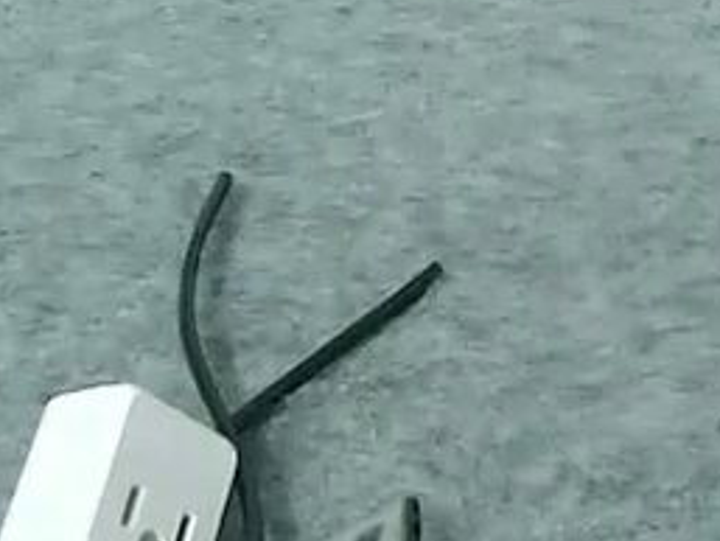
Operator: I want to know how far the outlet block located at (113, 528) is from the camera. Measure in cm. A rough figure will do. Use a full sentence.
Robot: The picture puts the outlet block located at (113, 528) at a depth of 21 centimetres.
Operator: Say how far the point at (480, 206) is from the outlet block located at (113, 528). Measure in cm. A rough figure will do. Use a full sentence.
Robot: The direct distance between the point at (480, 206) and the outlet block located at (113, 528) works out to 13 centimetres.
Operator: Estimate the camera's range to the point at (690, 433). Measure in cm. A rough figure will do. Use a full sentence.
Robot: The point at (690, 433) appears at a camera distance of 24 centimetres.
